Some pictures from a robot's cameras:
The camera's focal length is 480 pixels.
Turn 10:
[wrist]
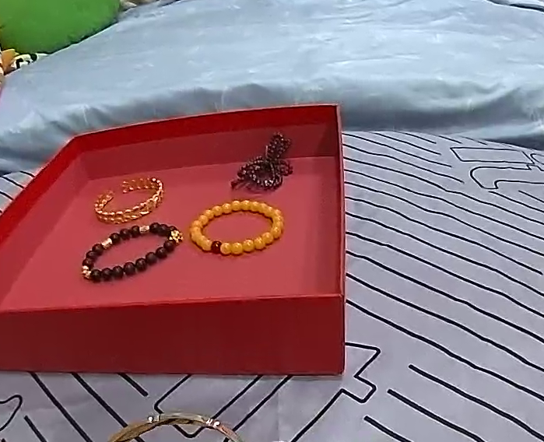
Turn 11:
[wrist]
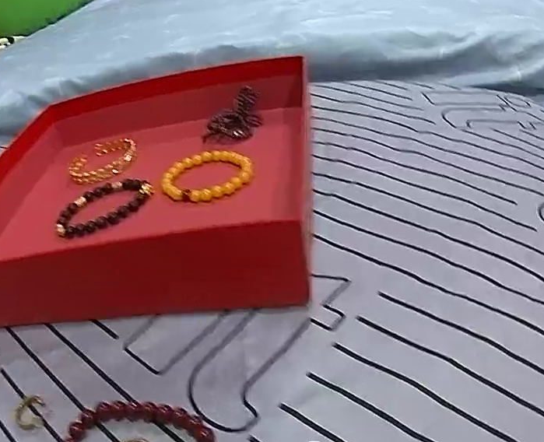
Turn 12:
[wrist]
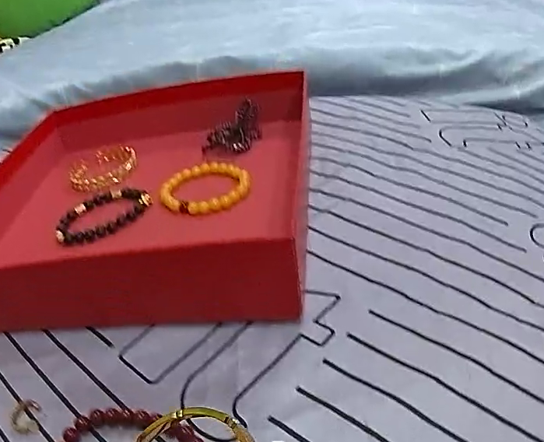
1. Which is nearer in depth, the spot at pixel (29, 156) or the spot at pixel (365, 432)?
spot at pixel (365, 432)
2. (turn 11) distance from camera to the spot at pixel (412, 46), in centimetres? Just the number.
49.7
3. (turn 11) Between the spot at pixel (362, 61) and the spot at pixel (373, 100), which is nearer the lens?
spot at pixel (373, 100)
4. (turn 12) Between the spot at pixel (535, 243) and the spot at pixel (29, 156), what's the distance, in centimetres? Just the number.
39.6
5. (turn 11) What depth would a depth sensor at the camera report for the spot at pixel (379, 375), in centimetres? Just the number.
18.9
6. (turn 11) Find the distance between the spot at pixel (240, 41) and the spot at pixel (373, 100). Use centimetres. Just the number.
18.8
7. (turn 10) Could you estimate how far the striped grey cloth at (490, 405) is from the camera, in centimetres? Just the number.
19.3
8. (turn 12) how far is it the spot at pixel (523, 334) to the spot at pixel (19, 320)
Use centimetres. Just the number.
26.8
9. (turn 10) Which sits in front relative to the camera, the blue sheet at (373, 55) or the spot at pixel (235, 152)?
spot at pixel (235, 152)
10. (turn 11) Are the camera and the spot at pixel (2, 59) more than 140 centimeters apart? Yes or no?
no
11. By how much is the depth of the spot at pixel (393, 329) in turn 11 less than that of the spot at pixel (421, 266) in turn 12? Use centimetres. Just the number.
4.5
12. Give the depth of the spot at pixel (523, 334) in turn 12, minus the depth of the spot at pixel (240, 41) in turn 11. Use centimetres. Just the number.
-31.2
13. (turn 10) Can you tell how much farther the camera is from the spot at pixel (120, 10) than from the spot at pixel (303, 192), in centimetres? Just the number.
81.7
